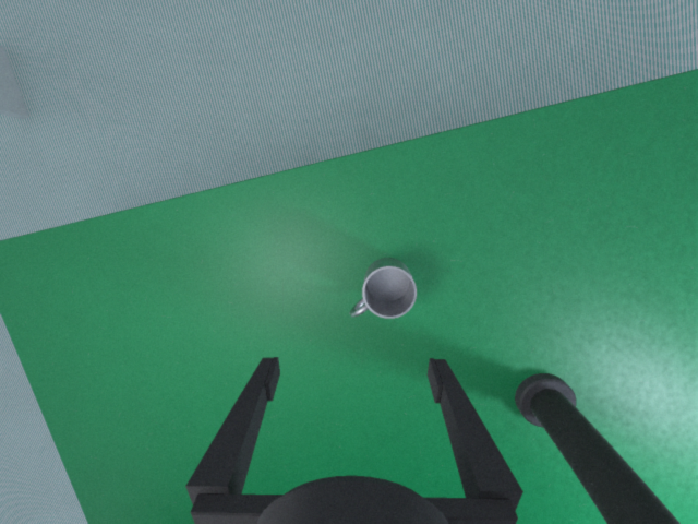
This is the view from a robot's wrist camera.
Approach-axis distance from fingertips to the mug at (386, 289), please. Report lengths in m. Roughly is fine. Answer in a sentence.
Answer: The gripper's remaining advance to be level with the mug at (386, 289) is 0.33 m.
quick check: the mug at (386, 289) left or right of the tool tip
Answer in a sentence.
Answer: The mug at (386, 289) lies to the gripper's right.
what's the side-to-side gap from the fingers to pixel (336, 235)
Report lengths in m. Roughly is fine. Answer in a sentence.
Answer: The TCP must translate sideways to align with pixel (336, 235), by 0.03 m to the left.
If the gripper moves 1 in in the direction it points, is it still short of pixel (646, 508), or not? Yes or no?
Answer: Yes
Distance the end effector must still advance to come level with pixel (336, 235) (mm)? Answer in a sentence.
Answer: Ignoring sideways offset, pixel (336, 235) is ahead of the fingertips along the tool axis by 366 mm.
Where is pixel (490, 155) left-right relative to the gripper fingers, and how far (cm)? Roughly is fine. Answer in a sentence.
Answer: The lateral shift required before the jaws line up with pixel (490, 155) is 21 cm to the right.
